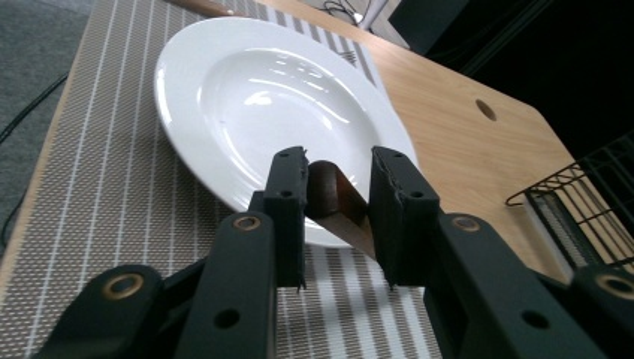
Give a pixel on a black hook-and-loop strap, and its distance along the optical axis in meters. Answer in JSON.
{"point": null, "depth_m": null}

Is point (23, 163) or point (576, 250) the nearer one? Answer in JSON.
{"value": "point (576, 250)"}

